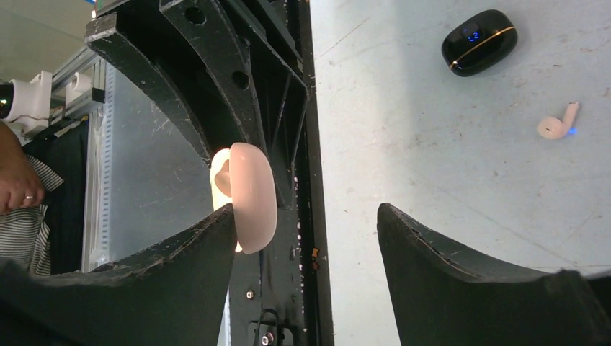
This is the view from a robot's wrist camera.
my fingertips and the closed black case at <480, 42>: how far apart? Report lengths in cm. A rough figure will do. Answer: Roughly 21 centimeters.
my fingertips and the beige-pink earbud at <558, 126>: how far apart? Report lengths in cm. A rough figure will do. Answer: Roughly 21 centimeters.
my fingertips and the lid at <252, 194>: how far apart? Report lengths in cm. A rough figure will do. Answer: Roughly 3 centimeters.
